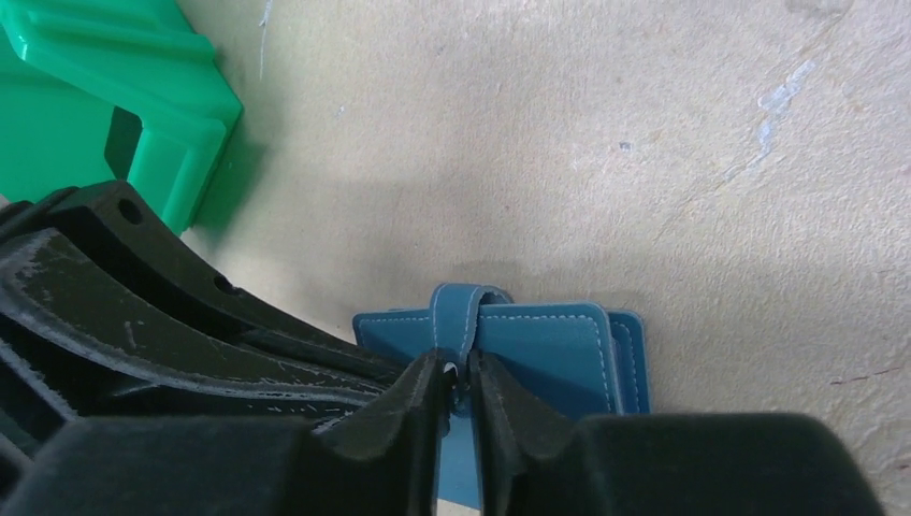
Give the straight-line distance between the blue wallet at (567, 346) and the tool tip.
36 millimetres
